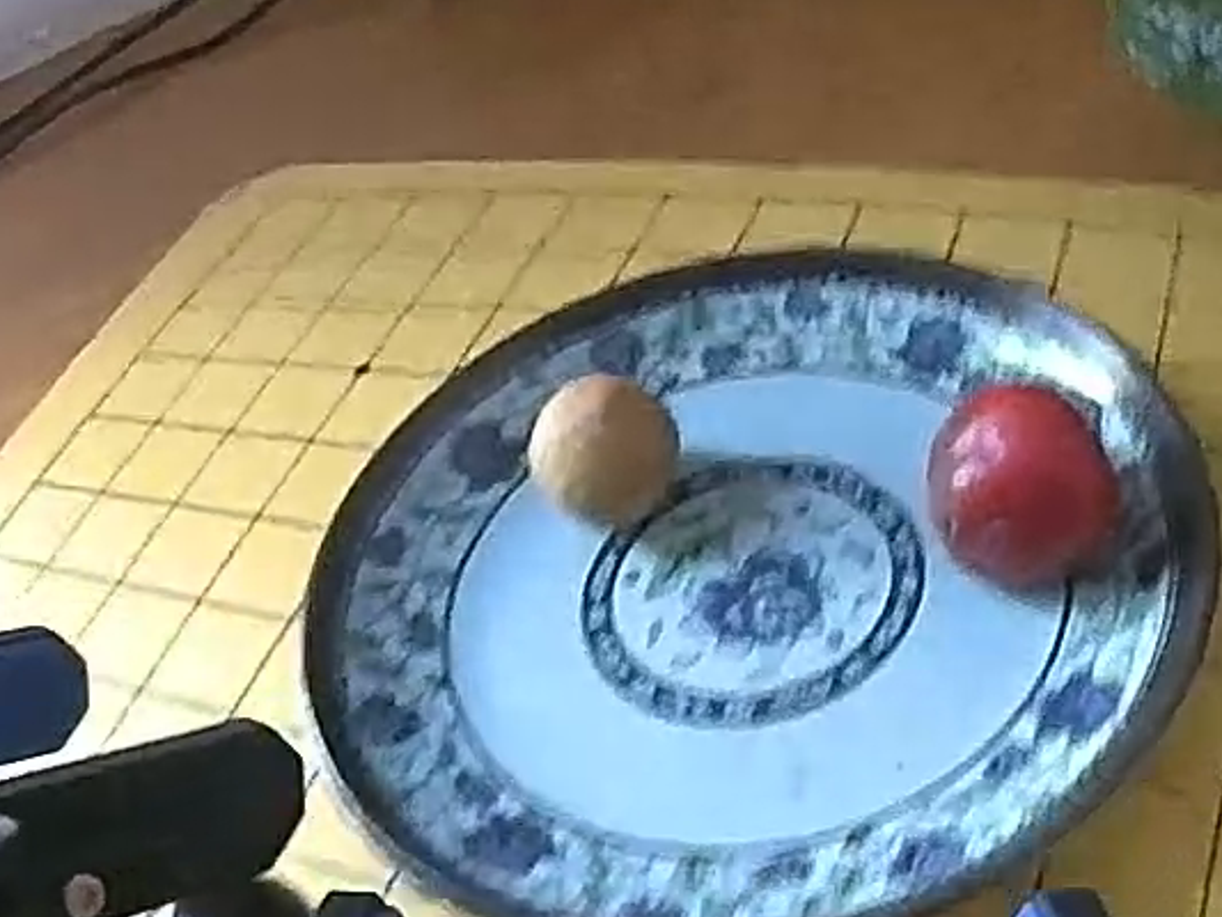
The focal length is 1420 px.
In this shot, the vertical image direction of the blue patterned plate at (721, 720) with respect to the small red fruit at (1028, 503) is down.
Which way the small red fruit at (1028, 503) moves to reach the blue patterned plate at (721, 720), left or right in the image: left.
